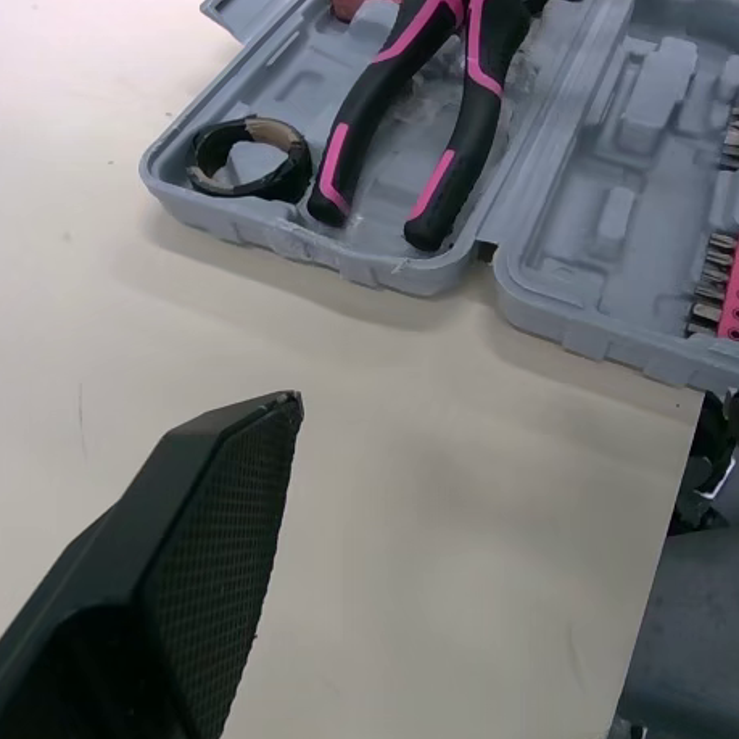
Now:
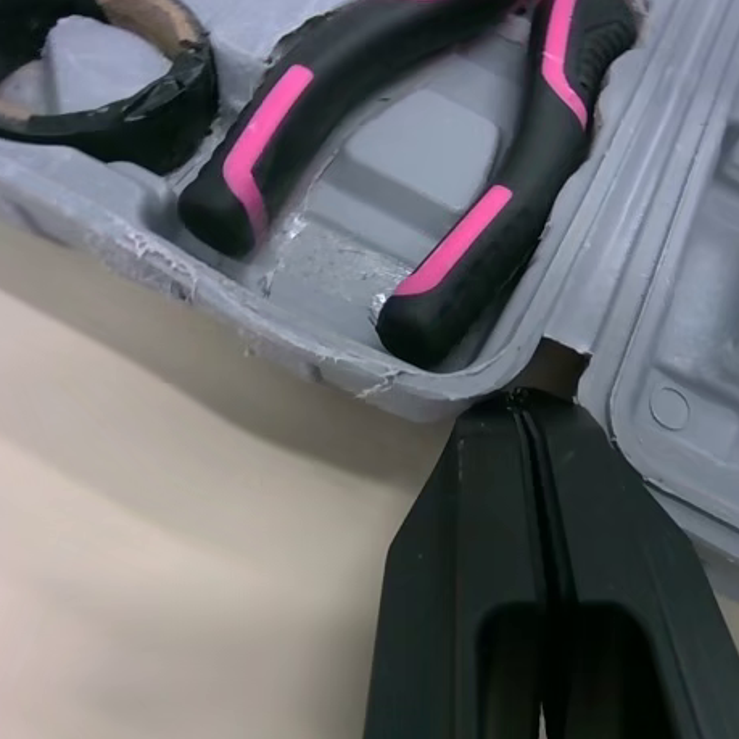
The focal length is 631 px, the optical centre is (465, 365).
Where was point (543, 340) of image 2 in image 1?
[476, 241]
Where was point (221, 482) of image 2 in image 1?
[338, 330]
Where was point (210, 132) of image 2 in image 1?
[310, 183]
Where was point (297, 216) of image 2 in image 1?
[358, 215]
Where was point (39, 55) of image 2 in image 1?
[226, 163]
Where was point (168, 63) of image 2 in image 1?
[286, 154]
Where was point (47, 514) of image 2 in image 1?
[265, 350]
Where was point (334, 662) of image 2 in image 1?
[397, 392]
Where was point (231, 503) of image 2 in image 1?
[343, 338]
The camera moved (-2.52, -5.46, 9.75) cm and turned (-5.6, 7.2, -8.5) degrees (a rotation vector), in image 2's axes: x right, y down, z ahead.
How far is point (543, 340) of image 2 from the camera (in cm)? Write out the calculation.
In image 1: (476, 241)
Lens distortion: small
With the camera's turn undone = (476, 241) rotated by (5.6, -7.2, 8.5) degrees = (419, 172)
Shift in y = 172 - 340 = -168 px
Pixels from centre = 172 - 365 = -193 px
Depth = (focal length × move down - pixels from centre × move ahead) / shift = (631 × (-5.46) - (-193) × 9.75) / (-168) = (-3445.26 - (-1881.75)) / (-168) = -1563.51 / (-168) = 9.3 cm
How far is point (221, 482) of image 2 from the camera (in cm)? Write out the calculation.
In image 1: (338, 330)
Lens distortion: small
With the camera's turn undone = (338, 330) rotated by (5.6, -7.2, 8.5) degrees = (263, 240)
Shift in y = 240 - 482 = -242 px
Pixels from centre = 240 - 365 = -125 px
Depth = (focal length × move down - pixels from centre × move ahead) / shift = (631 × (-5.46) - (-125) × 9.75) / (-242) = (-3445.26 - (-1218.75)) / (-242) = -2226.51 / (-242) = 9.2 cm
